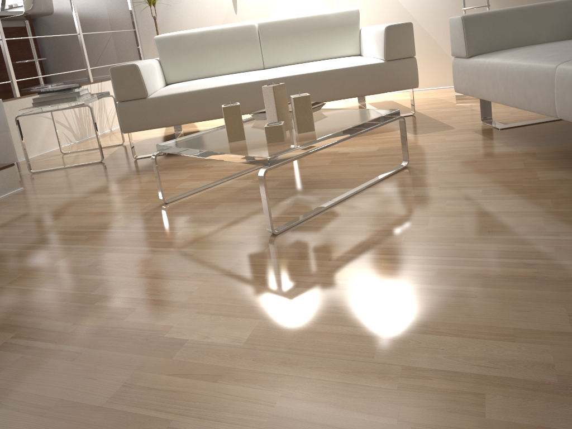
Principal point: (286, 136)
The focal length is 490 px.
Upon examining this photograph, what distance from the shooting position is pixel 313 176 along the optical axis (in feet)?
6.94

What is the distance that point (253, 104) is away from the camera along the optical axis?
112 inches

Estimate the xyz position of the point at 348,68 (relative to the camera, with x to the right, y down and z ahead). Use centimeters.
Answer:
(37, -39, 286)

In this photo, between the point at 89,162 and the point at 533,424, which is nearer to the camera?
the point at 533,424

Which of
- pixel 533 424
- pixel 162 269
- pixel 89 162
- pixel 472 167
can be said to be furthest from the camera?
pixel 89 162

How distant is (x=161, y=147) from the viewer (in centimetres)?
198

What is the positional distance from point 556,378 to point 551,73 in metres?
1.18

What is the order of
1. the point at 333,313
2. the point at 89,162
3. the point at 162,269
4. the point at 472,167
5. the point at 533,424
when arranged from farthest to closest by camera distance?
the point at 89,162
the point at 472,167
the point at 162,269
the point at 333,313
the point at 533,424

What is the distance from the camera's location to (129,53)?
4971 millimetres

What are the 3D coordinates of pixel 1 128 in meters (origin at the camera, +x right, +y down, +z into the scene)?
(-1.78, -0.05, 3.07)

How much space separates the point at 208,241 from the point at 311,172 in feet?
2.36

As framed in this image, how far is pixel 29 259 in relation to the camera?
5.44 ft

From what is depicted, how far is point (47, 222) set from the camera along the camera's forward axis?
80.1 inches

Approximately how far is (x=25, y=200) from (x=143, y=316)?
1563 millimetres

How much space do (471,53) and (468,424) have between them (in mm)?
1905

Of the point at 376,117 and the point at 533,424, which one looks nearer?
the point at 533,424

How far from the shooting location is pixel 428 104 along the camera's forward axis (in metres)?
3.36

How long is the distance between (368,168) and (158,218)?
890 mm

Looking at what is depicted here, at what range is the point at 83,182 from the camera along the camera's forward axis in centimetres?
261

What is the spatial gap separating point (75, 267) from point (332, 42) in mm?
2386

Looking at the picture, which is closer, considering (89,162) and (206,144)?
(206,144)

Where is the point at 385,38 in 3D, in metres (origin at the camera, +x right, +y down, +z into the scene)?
(0.58, -0.57, 2.84)

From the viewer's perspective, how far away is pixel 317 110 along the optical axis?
2.21m
